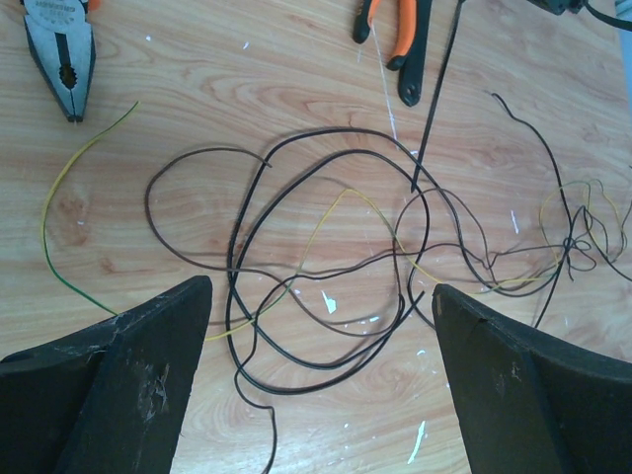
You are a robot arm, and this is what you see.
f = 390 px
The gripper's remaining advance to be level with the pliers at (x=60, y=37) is 119 millimeters.
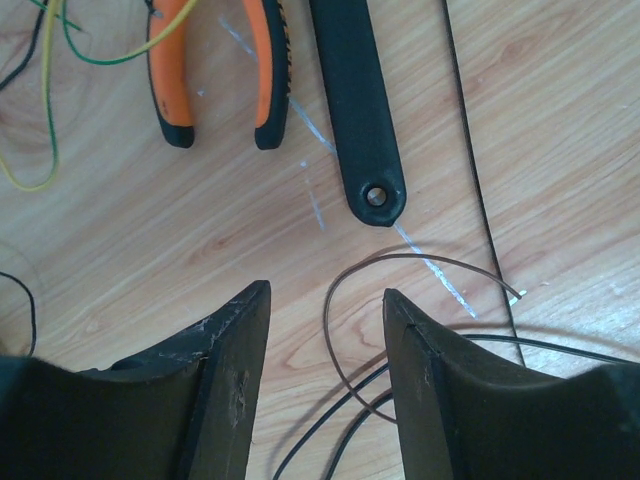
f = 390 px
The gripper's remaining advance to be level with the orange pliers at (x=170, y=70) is 68 millimeters.
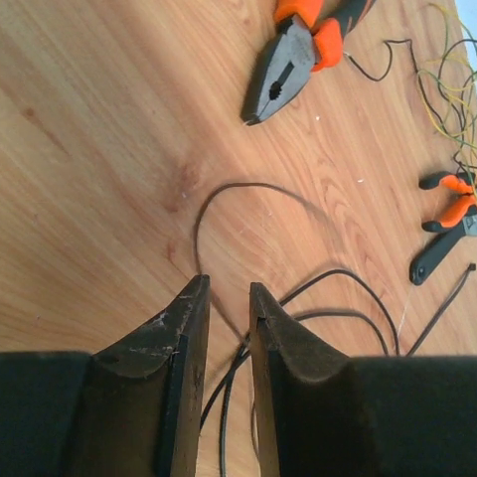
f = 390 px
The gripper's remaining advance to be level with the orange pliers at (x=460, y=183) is 213 millimeters.
